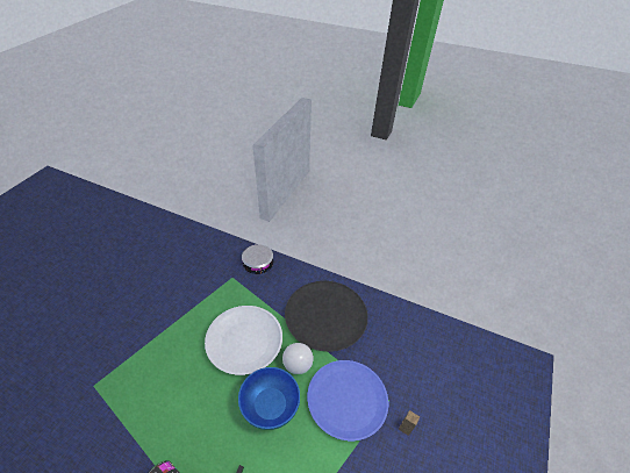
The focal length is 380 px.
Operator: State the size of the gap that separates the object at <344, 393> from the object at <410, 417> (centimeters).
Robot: 3.0cm
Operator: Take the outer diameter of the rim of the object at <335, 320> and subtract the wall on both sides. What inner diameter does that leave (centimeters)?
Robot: 19.7cm
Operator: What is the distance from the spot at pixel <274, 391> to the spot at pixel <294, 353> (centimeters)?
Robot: 9.2cm
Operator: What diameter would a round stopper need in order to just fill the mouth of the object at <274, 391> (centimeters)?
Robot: 11.8cm
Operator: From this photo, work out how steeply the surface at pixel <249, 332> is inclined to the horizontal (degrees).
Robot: 0°
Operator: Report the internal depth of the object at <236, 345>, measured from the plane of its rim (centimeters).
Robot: 2.0cm
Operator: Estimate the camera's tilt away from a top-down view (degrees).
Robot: 45°
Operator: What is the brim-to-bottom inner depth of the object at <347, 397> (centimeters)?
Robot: 1.1cm
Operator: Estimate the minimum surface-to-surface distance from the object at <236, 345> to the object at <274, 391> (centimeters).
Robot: 1.1cm
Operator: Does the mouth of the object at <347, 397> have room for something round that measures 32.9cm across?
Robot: nope
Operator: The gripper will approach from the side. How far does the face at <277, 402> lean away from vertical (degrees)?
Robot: 90°
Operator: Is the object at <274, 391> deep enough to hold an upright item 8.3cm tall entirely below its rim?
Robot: nope
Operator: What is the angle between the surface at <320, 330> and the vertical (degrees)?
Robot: 90°
